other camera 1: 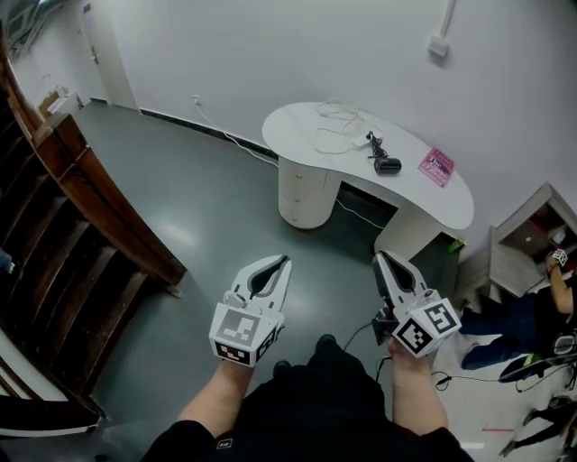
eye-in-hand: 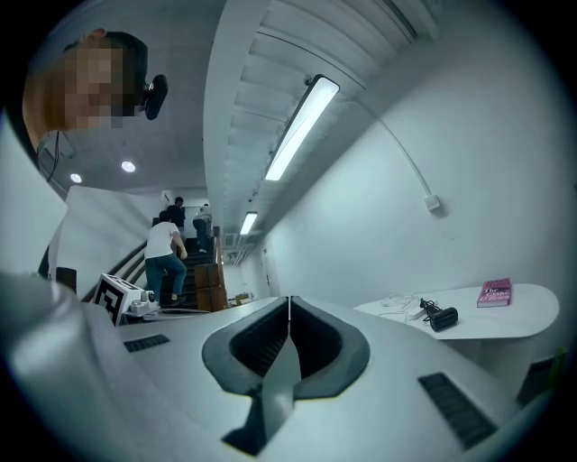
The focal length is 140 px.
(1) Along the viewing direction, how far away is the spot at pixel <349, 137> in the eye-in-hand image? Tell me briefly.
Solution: About 1.16 m.
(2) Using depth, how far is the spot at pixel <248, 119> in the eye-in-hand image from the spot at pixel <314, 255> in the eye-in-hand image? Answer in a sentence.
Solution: My estimate is 1.76 m.
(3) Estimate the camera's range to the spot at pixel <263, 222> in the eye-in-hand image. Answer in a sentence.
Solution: It's roughly 3.53 m from the lens.
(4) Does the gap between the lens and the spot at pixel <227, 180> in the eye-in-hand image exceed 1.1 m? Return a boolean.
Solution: true
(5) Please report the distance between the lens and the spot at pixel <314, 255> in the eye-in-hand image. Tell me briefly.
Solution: Depth: 1.79 m.
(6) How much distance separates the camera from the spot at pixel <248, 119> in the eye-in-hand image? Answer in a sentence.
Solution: I'd say 1.09 m.
